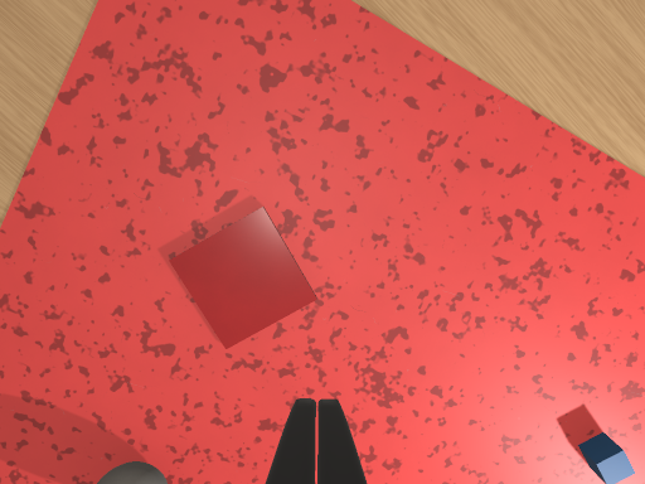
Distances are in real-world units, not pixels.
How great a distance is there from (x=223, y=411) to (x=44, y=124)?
0.225m

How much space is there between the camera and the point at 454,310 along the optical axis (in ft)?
0.976

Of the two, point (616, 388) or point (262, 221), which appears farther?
point (616, 388)

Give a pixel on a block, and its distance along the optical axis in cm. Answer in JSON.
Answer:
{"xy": [606, 459], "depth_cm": 29.7}

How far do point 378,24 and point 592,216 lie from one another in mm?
191

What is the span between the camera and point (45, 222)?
0.918 feet

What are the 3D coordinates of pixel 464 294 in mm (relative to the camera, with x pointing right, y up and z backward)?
(98, -36, -296)

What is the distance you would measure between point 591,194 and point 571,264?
0.159ft

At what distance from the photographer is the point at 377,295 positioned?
0.294m

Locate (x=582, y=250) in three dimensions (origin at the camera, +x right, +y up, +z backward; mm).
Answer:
(178, -6, -293)

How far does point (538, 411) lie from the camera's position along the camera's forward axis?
1.025 ft

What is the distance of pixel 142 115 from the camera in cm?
27.0

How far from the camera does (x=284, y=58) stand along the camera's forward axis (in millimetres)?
267

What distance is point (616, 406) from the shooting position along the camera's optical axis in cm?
31.3

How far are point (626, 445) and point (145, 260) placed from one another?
375 millimetres

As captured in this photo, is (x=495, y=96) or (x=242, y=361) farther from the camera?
(x=242, y=361)

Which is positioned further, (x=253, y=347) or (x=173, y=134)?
(x=253, y=347)

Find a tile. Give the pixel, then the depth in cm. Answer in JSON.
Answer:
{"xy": [243, 277], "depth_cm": 28.5}

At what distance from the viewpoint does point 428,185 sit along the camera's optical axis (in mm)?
282
